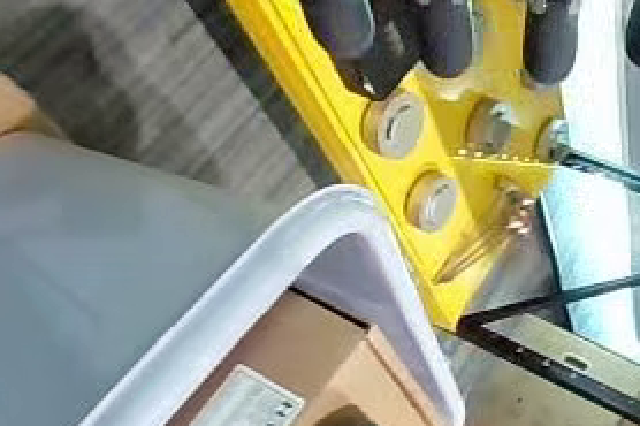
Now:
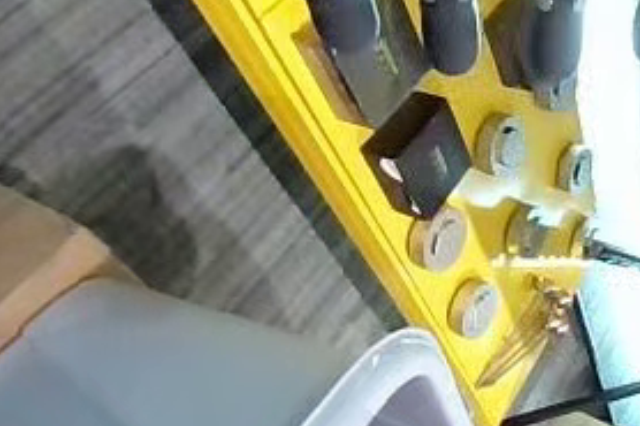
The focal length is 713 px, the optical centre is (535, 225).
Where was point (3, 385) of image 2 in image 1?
out of view
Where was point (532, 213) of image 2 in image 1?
[496, 107]
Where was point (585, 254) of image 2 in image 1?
[550, 157]
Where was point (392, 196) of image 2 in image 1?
[345, 75]
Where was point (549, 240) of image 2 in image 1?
[512, 139]
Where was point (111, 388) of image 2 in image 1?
[34, 235]
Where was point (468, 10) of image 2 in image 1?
on the gripper
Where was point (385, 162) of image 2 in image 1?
hidden
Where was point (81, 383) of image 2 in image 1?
[3, 230]
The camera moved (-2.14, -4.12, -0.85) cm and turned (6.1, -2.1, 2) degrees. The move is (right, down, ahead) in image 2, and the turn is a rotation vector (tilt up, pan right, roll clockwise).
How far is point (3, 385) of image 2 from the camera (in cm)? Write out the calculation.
Match in image 1: out of view, so can't triangulate
Estimated depth ≈ 49.1 cm
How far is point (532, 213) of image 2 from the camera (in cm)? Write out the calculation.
Match in image 1: (496, 107)
Lens distortion: small
Without the rotation = (496, 107) rotated by (-6.1, 2.1, -2) degrees = (520, 185)
Shift in y = 185 − 213 = -28 px
Pixels from centre = 185 − 225 = -40 px
Depth = (focal length × move down − pixels from centre × move ahead) / shift = (713 × (-4.12) − (-40) × (-0.85)) / (-28) = (-2937.56 − 34) / (-28) = -2971.56 / (-28) = 106.1 cm
